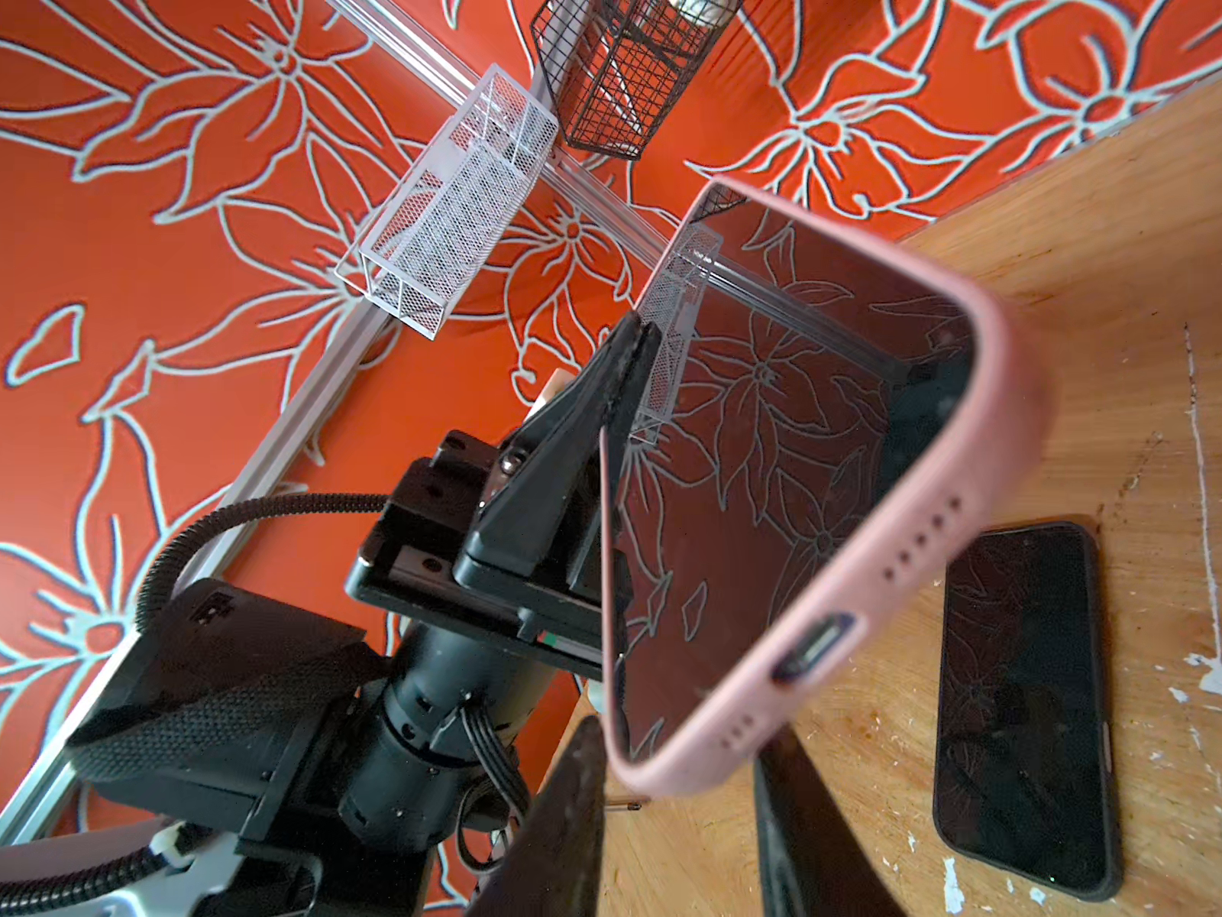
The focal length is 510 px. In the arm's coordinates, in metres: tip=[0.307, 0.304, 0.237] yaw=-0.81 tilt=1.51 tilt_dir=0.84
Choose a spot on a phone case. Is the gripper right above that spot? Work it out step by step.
Phone case: pixel (1108, 886)
Where the gripper would land: below the picture
Gap right in the picture ≈ -0.015 m
Gap up in the picture ≈ 0.028 m
Picture right, in the arm's axes = (cos(yaw), sin(yaw)) = (cos(-0.81), sin(-0.81)) = (0.689, -0.724)
Picture up, in the arm's axes = (-sin(yaw), cos(yaw)) = (0.724, 0.689)
Move = gap right × picture right + gap up × picture up = -0.015 × (0.689, -0.724) + 0.028 × (0.724, 0.689) = (0.010, 0.030) m
Target = tip + move = (0.307, 0.304) + (0.010, 0.030) = (0.317, 0.334) m
Length of the move = √(0.010² + 0.030²) = 0.032 m
Lined up (within 0.02 m)? 0.032 ≥ 0.02, so no
